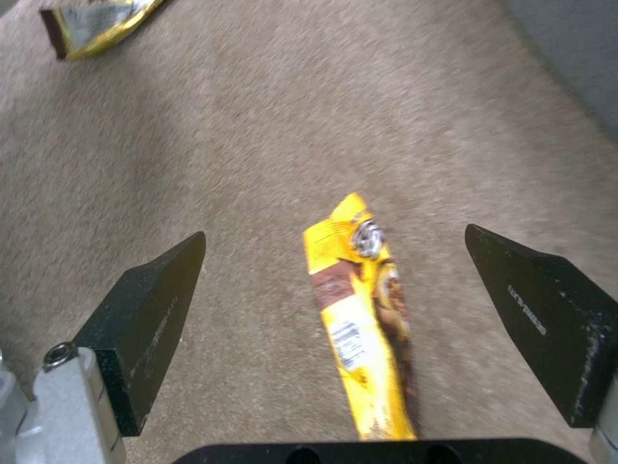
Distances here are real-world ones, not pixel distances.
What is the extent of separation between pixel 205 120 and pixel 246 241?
11.6 centimetres

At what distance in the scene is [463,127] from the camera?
29.5 centimetres

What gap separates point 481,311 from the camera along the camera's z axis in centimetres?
25.9

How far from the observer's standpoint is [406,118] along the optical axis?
0.305 m

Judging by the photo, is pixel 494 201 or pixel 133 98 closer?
pixel 494 201

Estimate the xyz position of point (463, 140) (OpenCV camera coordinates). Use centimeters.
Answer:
(14.3, -6.5, 29.3)

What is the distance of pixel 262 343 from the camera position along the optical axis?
277 mm

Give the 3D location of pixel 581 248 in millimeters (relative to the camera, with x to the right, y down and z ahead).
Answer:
(225, 10, 258)

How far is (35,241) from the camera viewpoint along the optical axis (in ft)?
1.071

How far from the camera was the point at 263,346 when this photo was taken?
0.907 feet

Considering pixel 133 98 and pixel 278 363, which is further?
pixel 133 98

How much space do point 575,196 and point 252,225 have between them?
0.946ft

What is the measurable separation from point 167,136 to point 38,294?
175 mm

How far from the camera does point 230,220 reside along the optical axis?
1.012 feet

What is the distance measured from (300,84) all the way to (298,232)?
0.401 feet

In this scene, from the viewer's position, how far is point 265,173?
1.032ft

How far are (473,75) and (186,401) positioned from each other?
13.89 inches

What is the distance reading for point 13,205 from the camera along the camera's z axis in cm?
34.1

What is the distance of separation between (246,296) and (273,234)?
0.163 ft

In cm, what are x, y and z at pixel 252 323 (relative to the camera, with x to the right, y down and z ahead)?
(-5.3, 6.2, 28.2)
